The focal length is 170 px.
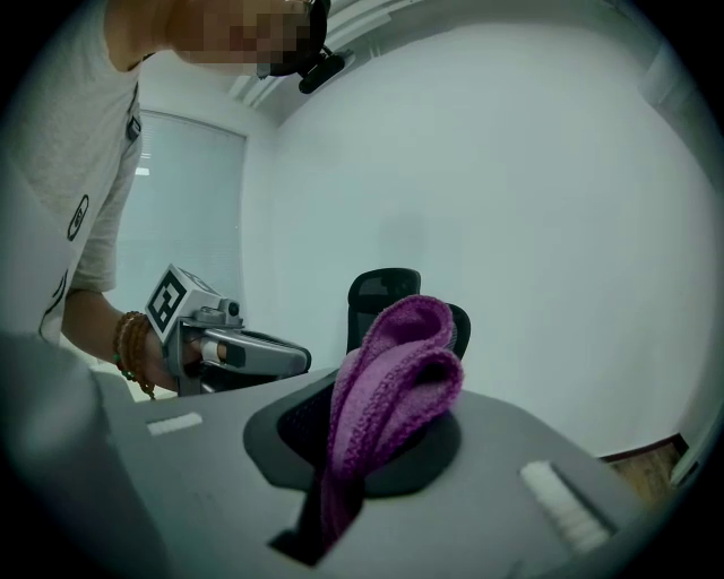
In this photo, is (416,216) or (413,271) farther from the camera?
(416,216)

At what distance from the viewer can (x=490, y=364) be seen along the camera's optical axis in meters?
0.601

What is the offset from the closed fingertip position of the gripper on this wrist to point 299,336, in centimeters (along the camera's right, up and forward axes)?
(-50.0, -35.8, 121.5)

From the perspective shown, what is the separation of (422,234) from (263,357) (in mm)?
750

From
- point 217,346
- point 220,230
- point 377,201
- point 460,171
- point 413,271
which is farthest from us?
point 220,230

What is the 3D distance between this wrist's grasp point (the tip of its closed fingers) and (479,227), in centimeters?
73.8

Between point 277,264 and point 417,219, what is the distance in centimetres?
119.2

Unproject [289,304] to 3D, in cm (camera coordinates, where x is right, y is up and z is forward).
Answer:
(-60.0, -15.5, 135.2)

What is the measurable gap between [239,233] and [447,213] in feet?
4.710

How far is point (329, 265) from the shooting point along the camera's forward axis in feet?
3.455

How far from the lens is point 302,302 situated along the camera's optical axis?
1.245 metres

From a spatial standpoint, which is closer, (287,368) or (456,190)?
(287,368)

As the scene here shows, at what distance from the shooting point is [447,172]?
2.032 feet

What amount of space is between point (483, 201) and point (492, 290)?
1.173 feet

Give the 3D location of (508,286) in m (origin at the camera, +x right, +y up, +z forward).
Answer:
(0.579, -0.002, 0.553)

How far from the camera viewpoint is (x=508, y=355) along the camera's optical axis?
0.564m

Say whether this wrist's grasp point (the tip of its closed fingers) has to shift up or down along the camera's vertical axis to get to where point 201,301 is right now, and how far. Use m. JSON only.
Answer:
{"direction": "up", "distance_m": 0.037}

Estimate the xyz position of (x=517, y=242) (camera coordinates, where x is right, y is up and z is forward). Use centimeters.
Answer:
(60.3, 16.9, 51.5)

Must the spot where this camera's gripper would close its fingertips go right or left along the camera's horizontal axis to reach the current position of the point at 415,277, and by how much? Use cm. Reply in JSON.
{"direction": "right", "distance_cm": 16.0}

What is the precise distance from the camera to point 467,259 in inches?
24.77

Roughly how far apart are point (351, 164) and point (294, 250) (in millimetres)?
726

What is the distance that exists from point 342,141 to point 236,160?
0.960 metres

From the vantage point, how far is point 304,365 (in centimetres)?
14.4

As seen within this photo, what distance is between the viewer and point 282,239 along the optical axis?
132.2 cm

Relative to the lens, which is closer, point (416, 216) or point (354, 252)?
point (416, 216)

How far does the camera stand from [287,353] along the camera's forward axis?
13.8 cm

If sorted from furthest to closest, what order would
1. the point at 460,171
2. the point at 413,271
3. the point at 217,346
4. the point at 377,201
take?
the point at 377,201 → the point at 460,171 → the point at 413,271 → the point at 217,346
